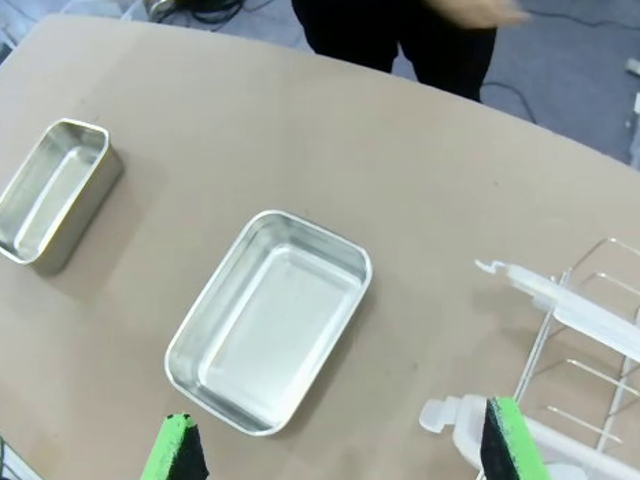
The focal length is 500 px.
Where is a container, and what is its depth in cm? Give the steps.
Location: (248, 350)
Edges: (211, 412), (321, 228)
Apparent size = √((321 − 211)² + (412 − 228)²) = 214 px
Real size ≈ 19.6 cm
Depth = focal length × real size ÷ apparent size = 500 × 19.6 ÷ 214 = 45.8 cm
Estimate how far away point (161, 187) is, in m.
0.544
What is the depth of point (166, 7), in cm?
189.5
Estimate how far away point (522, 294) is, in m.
0.448
